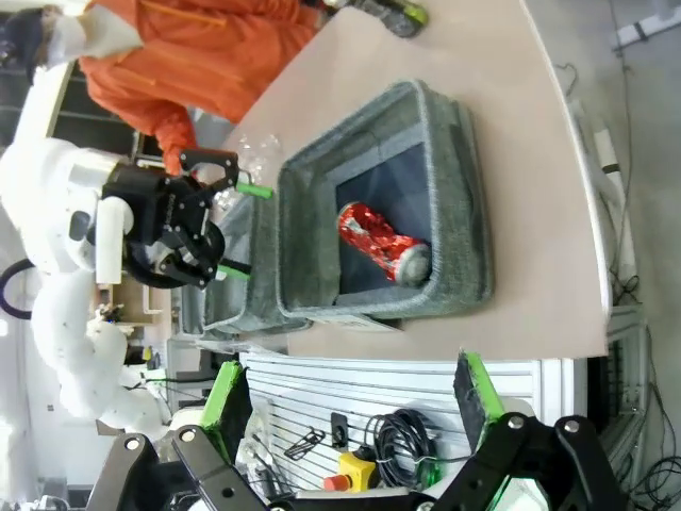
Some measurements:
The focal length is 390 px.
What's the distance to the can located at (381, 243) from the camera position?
~42.7 cm.
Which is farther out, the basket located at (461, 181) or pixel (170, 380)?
Pixel (170, 380).
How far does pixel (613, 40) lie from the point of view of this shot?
~88.4 cm.
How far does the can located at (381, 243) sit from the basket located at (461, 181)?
~11.7 cm.
